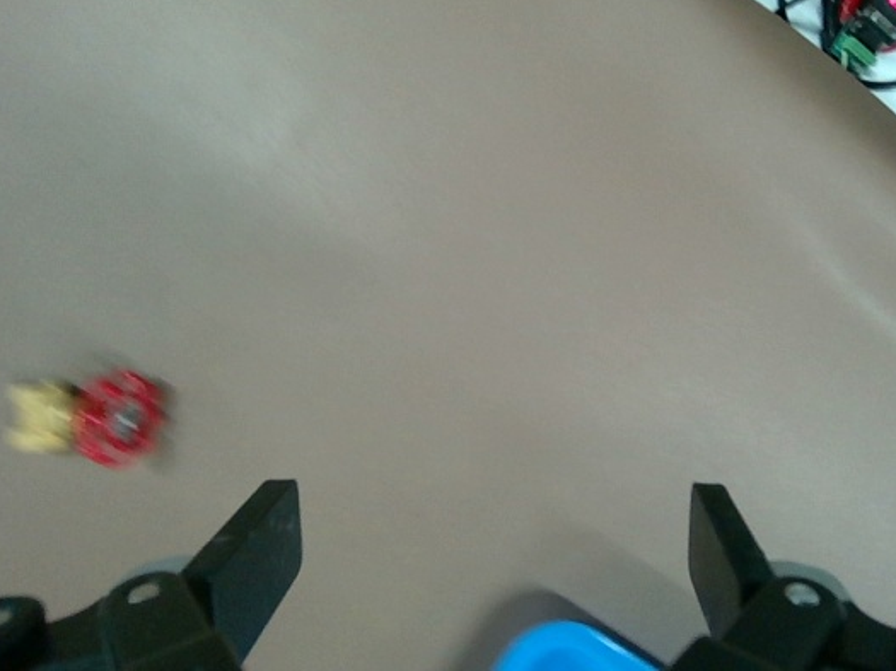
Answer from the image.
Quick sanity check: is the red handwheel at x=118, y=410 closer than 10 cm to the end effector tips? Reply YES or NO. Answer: NO
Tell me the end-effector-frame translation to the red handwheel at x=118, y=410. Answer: left by 21.5 cm, down by 3.1 cm, forward by 18.7 cm
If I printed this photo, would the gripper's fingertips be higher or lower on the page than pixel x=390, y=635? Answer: higher
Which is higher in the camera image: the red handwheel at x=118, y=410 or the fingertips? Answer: the red handwheel at x=118, y=410
